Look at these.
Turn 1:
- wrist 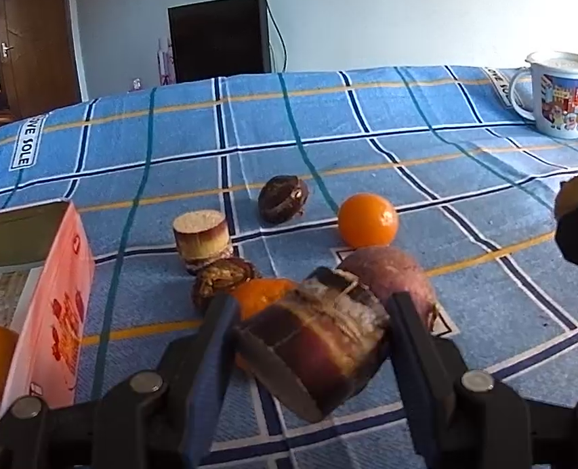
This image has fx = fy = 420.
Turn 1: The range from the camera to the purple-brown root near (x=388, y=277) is 6.2 in.
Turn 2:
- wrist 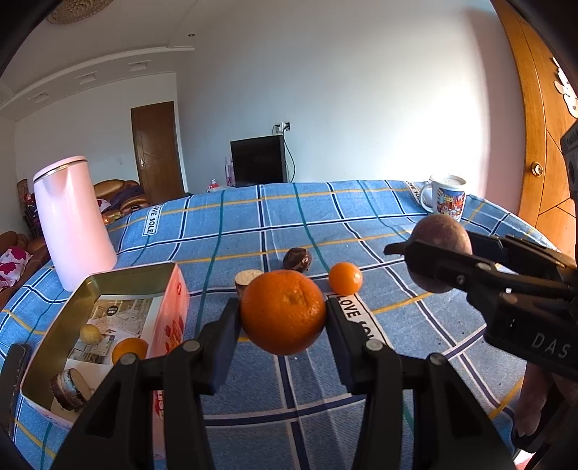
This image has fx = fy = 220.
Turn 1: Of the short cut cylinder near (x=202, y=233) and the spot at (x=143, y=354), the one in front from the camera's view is the spot at (x=143, y=354).
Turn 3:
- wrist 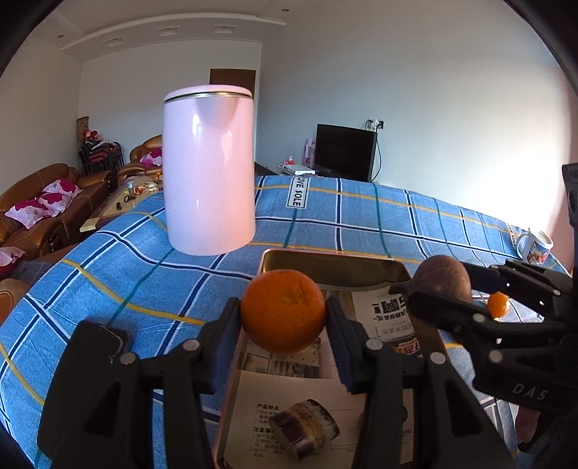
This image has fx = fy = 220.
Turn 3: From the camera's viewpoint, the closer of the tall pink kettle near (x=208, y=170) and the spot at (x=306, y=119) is the tall pink kettle near (x=208, y=170).
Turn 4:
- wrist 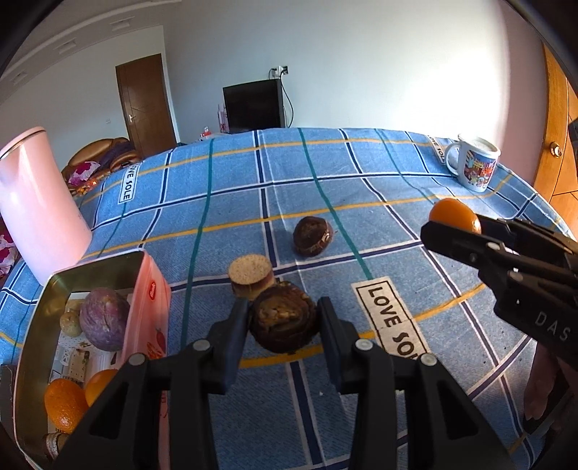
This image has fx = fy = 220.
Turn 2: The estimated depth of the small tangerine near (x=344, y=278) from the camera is 8.8 in.
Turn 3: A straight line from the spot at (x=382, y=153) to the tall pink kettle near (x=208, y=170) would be 67.2 in long.
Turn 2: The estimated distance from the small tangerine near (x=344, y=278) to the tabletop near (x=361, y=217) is 9.4 in.
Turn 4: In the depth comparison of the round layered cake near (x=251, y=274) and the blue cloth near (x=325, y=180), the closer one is the round layered cake.
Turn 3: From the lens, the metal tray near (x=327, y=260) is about 8.8 in away.
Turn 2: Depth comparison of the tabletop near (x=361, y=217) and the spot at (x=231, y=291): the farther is the tabletop near (x=361, y=217).
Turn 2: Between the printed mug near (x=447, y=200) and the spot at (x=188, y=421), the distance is 20.6 in.
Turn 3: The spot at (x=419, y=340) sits 6.2 in from the camera.
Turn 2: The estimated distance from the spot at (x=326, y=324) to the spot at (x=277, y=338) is 1.1 in.
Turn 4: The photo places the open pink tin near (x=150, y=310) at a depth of 5.2 in.
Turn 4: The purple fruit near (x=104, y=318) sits 4.3 in from the camera.
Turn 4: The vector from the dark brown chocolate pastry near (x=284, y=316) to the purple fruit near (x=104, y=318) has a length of 4.9 in.
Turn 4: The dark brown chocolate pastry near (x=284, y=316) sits 4.0 in from the camera.
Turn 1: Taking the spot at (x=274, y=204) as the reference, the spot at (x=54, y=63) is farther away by 128.4 in.
